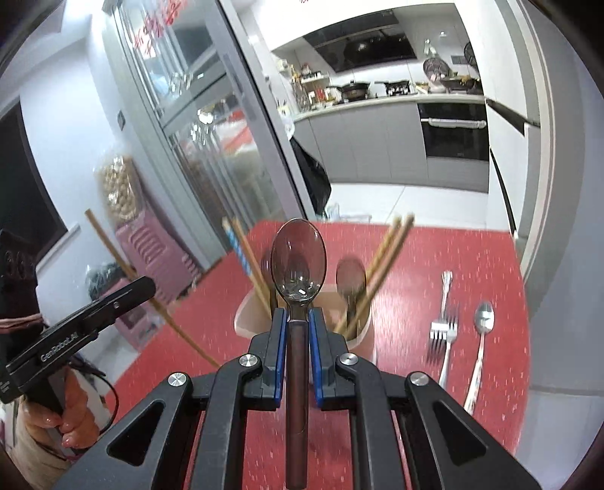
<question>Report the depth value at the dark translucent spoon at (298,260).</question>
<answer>13.5cm.</answer>
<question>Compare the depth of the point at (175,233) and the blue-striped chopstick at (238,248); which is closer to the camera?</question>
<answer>The blue-striped chopstick at (238,248).</answer>
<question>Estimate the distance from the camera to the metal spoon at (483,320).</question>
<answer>25.9cm.</answer>
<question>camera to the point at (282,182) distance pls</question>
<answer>66.3cm.</answer>
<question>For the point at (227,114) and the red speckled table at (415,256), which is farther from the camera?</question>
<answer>The point at (227,114).</answer>
